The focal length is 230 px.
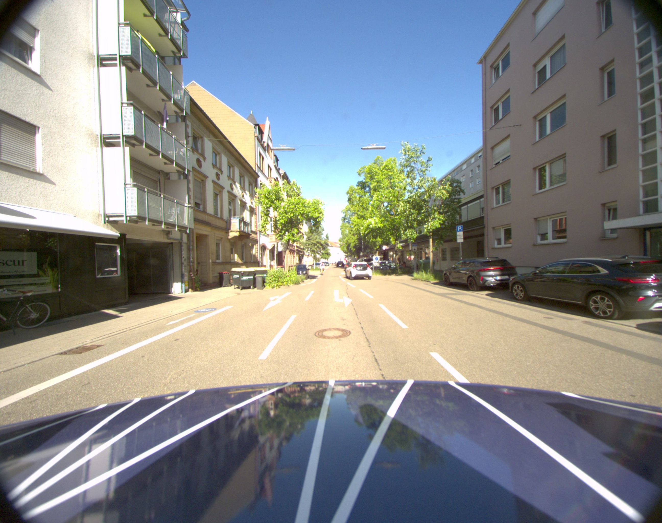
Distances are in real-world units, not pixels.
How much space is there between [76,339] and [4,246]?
14.4 feet

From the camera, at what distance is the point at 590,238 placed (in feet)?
32.5

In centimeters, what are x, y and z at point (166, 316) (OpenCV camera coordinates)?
(-586, 184, 823)

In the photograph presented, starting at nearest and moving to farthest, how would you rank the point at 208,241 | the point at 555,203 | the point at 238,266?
the point at 555,203 → the point at 208,241 → the point at 238,266

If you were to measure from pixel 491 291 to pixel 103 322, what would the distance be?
51.6 feet

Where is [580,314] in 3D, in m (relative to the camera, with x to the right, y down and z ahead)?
(7.20, 1.45, 6.74)

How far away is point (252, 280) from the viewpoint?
14721 mm

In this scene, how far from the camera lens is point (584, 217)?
33.3 ft

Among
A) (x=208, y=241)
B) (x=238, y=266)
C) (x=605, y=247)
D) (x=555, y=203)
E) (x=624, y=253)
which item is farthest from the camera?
(x=238, y=266)

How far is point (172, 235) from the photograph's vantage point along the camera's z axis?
468 inches

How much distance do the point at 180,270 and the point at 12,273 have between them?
21.3 ft

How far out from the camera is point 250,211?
23305mm

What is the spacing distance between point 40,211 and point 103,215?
5.24ft

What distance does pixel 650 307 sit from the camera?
16.4 ft

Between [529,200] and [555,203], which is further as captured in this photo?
[529,200]

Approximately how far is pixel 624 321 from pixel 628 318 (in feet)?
2.77

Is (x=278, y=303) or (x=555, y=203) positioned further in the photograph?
(x=555, y=203)

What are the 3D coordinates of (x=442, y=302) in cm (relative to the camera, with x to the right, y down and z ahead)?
(425, 150, 899)

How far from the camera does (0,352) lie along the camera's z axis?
16.2ft

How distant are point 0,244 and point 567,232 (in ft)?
69.5

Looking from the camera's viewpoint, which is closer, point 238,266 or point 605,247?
point 605,247

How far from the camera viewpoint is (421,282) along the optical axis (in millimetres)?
17321

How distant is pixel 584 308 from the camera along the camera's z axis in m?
6.16
